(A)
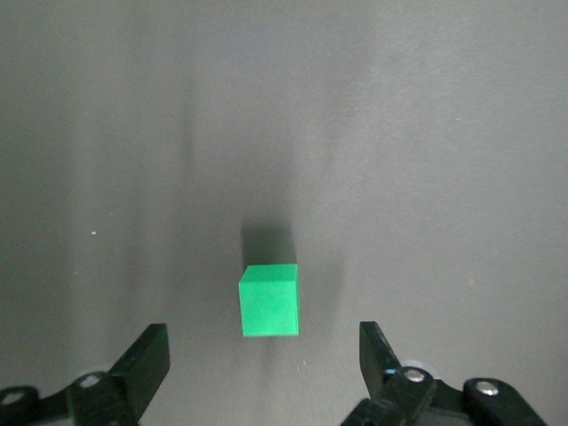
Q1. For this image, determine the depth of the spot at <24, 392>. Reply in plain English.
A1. Relative to the camera, the spot at <24, 392> sits at a depth of 0.100 m.

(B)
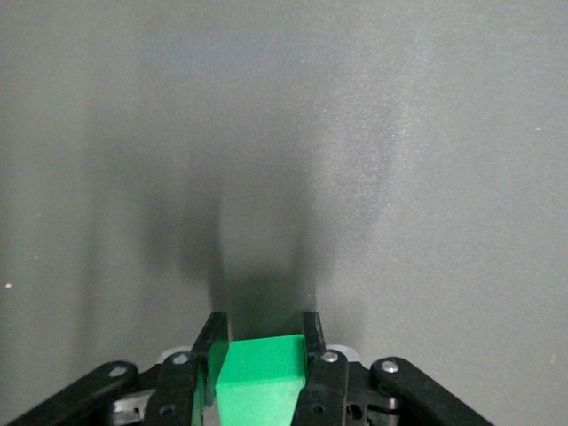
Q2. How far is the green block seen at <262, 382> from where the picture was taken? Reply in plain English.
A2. The green block seen at <262, 382> appears at a camera distance of 0.122 m.

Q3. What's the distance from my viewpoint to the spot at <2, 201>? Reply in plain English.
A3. Relative to the camera, the spot at <2, 201> sits at a depth of 0.157 m.

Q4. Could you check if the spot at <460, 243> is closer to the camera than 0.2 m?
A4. yes

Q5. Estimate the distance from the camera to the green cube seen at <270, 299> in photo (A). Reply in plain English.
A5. Looking through the camera, the green cube seen at <270, 299> in photo (A) is about 0.201 m away.

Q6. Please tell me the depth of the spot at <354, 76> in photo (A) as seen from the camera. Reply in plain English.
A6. The spot at <354, 76> in photo (A) appears at a camera distance of 0.217 m.

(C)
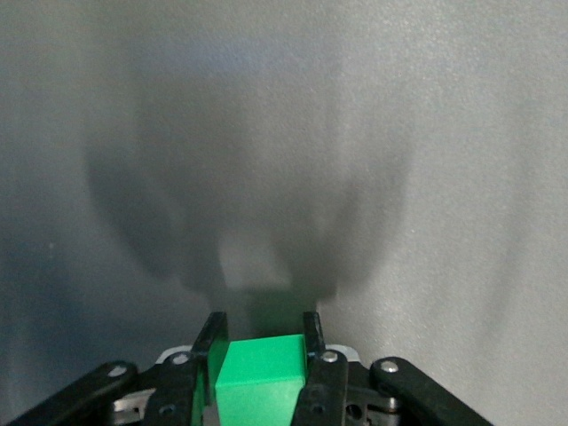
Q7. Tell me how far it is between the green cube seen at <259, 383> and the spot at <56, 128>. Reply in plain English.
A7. The distance from the green cube seen at <259, 383> to the spot at <56, 128> is 0.142 m.

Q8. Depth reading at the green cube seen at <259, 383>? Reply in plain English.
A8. The depth at the green cube seen at <259, 383> is 0.121 m.

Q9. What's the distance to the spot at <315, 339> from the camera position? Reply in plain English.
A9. Measured from the camera, the spot at <315, 339> is 0.133 m away.

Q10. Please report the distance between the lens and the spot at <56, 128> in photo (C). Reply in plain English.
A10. As far as I can tell, the spot at <56, 128> in photo (C) is 0.156 m from the camera.

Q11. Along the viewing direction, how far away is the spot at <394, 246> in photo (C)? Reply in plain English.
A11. The spot at <394, 246> in photo (C) is at a depth of 0.151 m.

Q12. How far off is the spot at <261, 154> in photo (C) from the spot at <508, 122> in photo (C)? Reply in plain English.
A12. The 3D distance between the spot at <508, 122> in photo (C) and the spot at <261, 154> in photo (C) comes to 0.100 m.

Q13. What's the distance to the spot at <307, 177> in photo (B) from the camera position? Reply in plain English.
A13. From where the picture was taken, the spot at <307, 177> in photo (B) is about 0.155 m away.

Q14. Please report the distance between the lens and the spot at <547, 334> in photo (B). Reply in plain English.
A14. The picture puts the spot at <547, 334> in photo (B) at a depth of 0.162 m.

